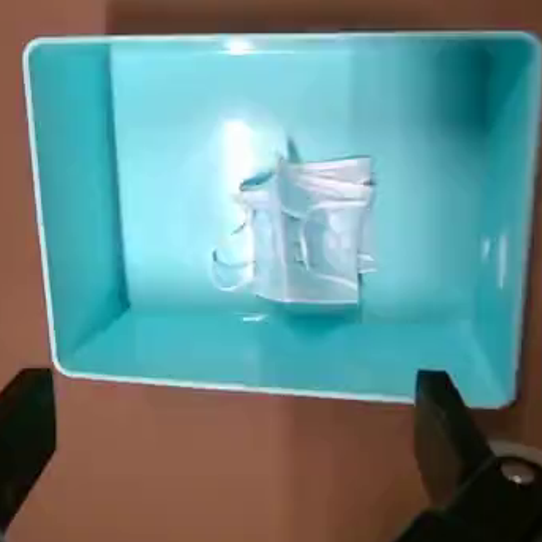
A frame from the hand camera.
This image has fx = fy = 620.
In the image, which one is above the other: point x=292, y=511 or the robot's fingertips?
the robot's fingertips
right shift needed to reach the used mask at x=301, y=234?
yes
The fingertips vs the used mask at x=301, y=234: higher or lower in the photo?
lower
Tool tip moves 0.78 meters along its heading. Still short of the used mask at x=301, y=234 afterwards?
no
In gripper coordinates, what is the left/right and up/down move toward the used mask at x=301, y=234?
0.026 meters to the right and 0.030 meters down
